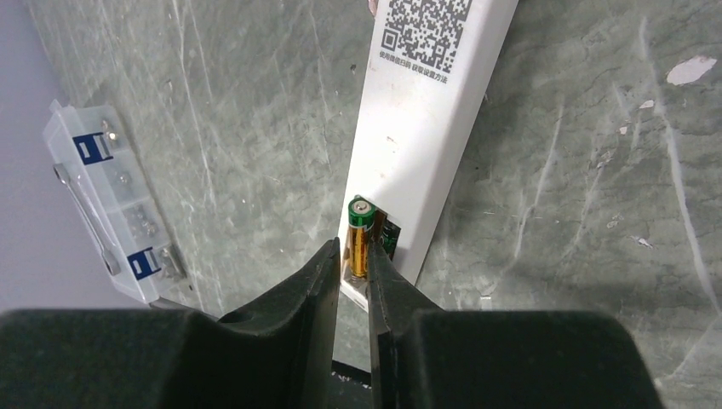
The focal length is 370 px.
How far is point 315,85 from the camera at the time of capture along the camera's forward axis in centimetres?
17.0

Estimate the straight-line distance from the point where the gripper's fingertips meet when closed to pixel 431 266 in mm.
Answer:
38

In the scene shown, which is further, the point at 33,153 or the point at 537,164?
the point at 33,153

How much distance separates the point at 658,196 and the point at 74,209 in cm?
60.5

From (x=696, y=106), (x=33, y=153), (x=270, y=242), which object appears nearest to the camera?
(x=696, y=106)

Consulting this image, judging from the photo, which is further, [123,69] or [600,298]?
[123,69]

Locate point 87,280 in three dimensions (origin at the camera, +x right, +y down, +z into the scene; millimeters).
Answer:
(-375, 104, 489)

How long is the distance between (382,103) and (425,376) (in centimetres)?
10.3

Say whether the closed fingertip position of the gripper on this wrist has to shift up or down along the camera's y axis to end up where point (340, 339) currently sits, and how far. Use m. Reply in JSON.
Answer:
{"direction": "down", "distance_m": 0.068}

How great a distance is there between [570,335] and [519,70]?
99 millimetres

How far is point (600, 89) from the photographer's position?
0.100m

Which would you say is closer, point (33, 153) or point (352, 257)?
point (352, 257)

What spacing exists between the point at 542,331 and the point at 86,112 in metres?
0.424

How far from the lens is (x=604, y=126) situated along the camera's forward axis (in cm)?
10.2

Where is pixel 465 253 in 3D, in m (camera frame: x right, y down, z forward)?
(0.039, 0.020, 0.148)

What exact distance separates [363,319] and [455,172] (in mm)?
115

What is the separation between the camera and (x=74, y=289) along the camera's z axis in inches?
18.84

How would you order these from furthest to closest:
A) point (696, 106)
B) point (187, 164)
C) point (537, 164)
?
point (187, 164) → point (537, 164) → point (696, 106)

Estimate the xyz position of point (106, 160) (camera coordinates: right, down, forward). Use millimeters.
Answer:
(-247, -40, 346)

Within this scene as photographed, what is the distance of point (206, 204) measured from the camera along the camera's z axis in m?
0.296

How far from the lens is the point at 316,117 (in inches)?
6.97

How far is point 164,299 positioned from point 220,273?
23.4 centimetres

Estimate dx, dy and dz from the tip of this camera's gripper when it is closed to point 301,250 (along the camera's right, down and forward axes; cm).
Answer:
(-3.5, 1.0, 7.8)

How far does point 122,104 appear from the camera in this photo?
0.345 meters

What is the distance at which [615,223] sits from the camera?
0.109m

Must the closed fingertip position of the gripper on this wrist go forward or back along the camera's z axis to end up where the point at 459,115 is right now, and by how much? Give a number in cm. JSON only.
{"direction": "back", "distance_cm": 4.0}

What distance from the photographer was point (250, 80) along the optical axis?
201 mm
